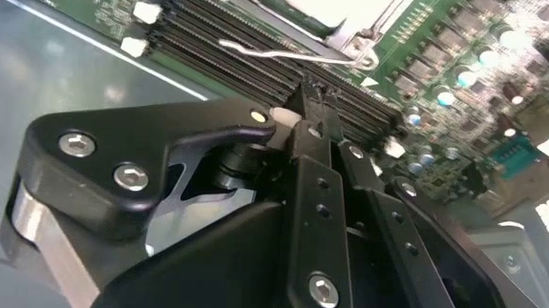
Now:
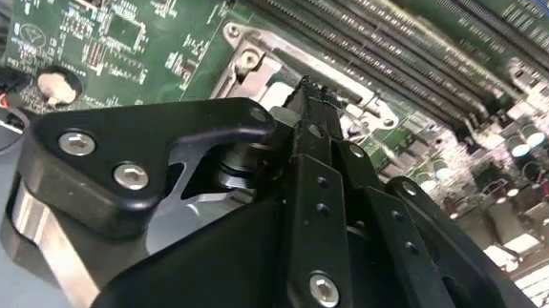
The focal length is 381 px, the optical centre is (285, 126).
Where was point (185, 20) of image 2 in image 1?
out of view
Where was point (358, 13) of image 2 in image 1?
out of view
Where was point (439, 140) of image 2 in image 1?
out of view
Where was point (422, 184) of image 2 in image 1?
[483, 56]
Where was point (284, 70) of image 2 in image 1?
out of view
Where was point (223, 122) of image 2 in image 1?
on the gripper
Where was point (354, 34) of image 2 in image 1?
out of view
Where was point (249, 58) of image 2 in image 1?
out of view
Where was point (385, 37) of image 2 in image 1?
out of view
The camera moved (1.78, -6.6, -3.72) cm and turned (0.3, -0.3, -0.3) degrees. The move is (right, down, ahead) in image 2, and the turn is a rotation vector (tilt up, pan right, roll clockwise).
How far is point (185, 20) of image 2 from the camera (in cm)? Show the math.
In image 1: out of view, so can't triangulate
Depth ~ 17.7 cm
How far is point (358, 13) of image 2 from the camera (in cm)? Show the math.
In image 1: out of view, so can't triangulate
Depth ~ 16.6 cm
